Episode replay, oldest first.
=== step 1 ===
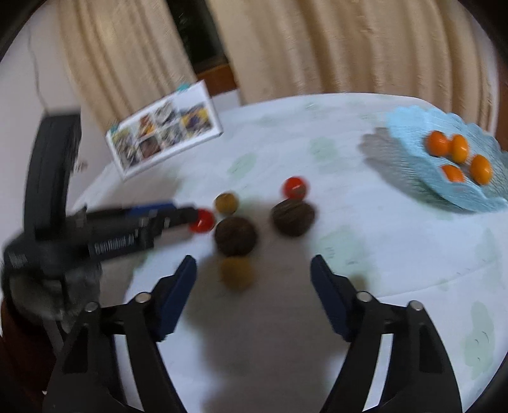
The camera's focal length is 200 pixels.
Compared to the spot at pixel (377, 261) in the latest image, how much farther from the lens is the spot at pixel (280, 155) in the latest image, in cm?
Approximately 15.3 cm

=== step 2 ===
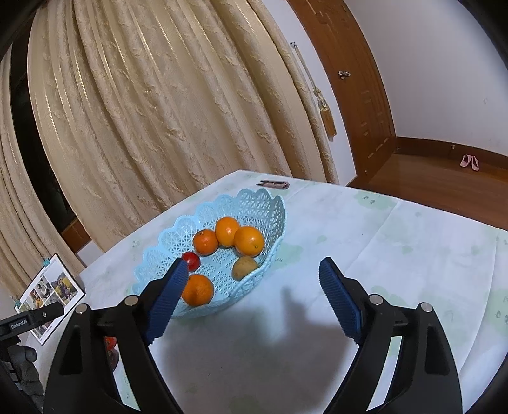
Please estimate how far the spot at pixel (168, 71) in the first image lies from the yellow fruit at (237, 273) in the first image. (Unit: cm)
Approximately 74.5 cm

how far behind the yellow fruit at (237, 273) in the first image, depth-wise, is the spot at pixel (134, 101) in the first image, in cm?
Approximately 49.9 cm

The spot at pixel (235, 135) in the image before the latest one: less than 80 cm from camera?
Yes

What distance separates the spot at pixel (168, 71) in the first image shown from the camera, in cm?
Approximately 54.3 cm

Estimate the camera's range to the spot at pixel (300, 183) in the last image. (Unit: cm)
Approximately 36.5 cm

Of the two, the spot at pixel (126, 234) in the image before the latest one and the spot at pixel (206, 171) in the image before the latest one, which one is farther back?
The spot at pixel (206, 171) in the image before the latest one

